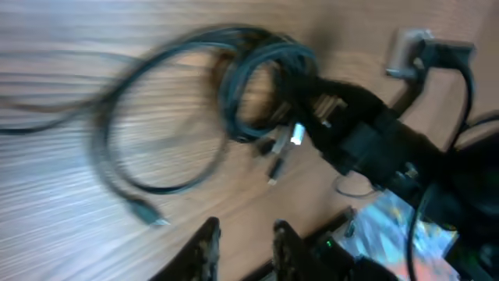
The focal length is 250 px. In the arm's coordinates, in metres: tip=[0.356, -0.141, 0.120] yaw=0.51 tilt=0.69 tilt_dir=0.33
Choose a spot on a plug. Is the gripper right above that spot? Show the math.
Plug: at (144, 211)
Spot straight below the gripper: (133, 111)
Offset right in the picture ~ -0.013 m (measured parallel to the ground, though from here the point appears right of the landing spot)
Offset up in the picture ~ -0.096 m
Picture right, in the arm's axes = (cos(yaw), sin(yaw)) = (cos(0.51), sin(0.51)) = (0.873, 0.488)
Picture up, in the arm's axes = (-sin(yaw), cos(yaw)) = (-0.488, 0.873)
Move = offset right * picture right + offset up * picture up = -0.013 * (0.873, 0.488) + (-0.096) * (-0.488, 0.873) = (0.035, -0.090) m
Target = tip + move = (0.356, -0.141) + (0.035, -0.090) = (0.391, -0.231) m
Distance to move = sqrt(0.035**2 + (-0.090)**2) = 0.097 m
Lined up (within 0.02 m)? 0.097 >= 0.02, so no
